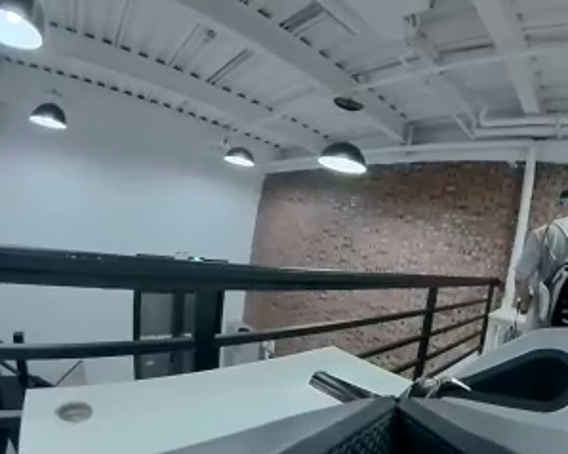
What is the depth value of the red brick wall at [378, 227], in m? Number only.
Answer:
3.96
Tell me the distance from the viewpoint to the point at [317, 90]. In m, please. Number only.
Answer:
3.56
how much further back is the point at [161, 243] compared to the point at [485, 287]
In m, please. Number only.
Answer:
2.99
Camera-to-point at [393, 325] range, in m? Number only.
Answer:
3.52
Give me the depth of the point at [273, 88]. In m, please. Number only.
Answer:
3.85
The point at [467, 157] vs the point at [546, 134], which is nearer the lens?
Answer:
point at [546, 134]
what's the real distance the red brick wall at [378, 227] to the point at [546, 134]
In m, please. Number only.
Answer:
2.49
